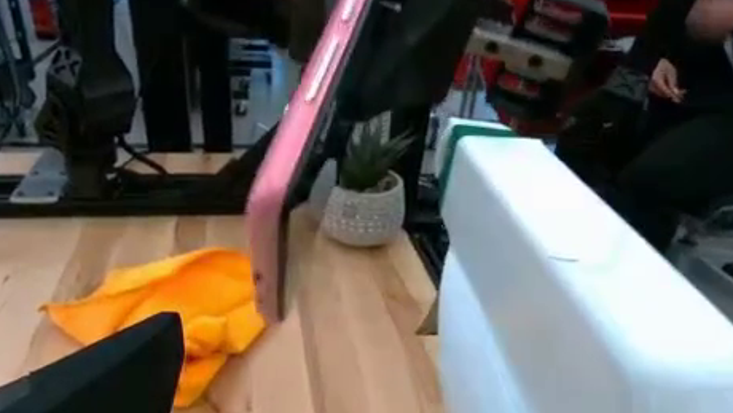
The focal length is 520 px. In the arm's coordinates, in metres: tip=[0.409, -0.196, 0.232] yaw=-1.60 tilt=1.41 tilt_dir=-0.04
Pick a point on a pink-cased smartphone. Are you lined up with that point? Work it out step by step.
Pink-cased smartphone: at (306, 114)
Going straight down, the gripper lands: below the image
Gap right in the image ~ -0.019 m
Gap up in the image ~ 0.029 m
Image right, in the arm's axes = (cos(yaw), sin(yaw)) = (cos(-1.60), sin(-1.60)) = (-0.029, -1.000)
Image up, in the arm's axes = (-sin(yaw), cos(yaw)) = (1.000, -0.029)
Move = gap right * image right + gap up * image up = -0.019 * (-0.029, -1.000) + 0.029 * (1.000, -0.029) = (0.030, 0.018) m
New position = tip + move = (0.409, -0.196) + (0.030, 0.018) = (0.439, -0.178) m
Length of the move = sqrt(0.030**2 + 0.018**2) = 0.035 m
Lined up (within 0.02 m)? 0.035 >= 0.02, so no
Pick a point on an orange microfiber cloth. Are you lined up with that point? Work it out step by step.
Orange microfiber cloth: at (193, 284)
Going straight down, the gripper lands: below the image
Gap right in the image ~ -0.111 m
Gap up in the image ~ 0.269 m
Image right, in the arm's axes = (cos(yaw), sin(yaw)) = (cos(-1.60), sin(-1.60)) = (-0.029, -1.000)
Image up, in the arm's axes = (-sin(yaw), cos(yaw)) = (1.000, -0.029)
Move = gap right * image right + gap up * image up = -0.111 * (-0.029, -1.000) + 0.269 * (1.000, -0.029) = (0.272, 0.103) m
New position = tip + move = (0.409, -0.196) + (0.272, 0.103) = (0.681, -0.093) m
Length of the move = sqrt(0.272**2 + 0.103**2) = 0.291 m
Lined up (within 0.02 m)? 0.291 >= 0.02, so no
